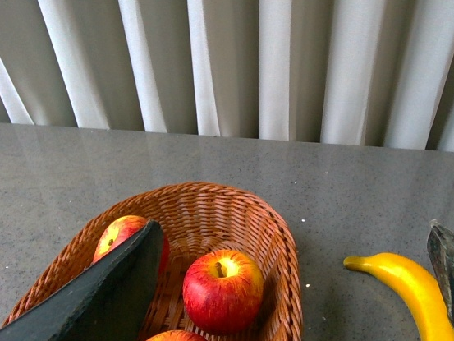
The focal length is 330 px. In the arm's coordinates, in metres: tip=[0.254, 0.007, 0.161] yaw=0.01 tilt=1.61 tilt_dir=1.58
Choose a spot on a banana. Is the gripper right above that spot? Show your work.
Banana: at (415, 300)
Going straight down, the gripper lands: below the image
Error right in the image ~ 0.154 m
Error up in the image ~ 0.147 m
Image right, in the arm's axes = (cos(yaw), sin(yaw)) = (cos(0.01), sin(0.01)) = (1.000, 0.010)
Image up, in the arm's axes = (-sin(yaw), cos(yaw)) = (-0.010, 1.000)
Move = error right * image right + error up * image up = 0.154 * (1.000, 0.010) + 0.147 * (-0.010, 1.000) = (0.153, 0.149) m
Goal = tip + move = (0.254, 0.007) + (0.153, 0.149) = (0.407, 0.156) m
Distance to move = sqrt(0.153**2 + 0.149**2) = 0.214 m
Lined up (within 0.02 m)? 0.214 >= 0.02, so no
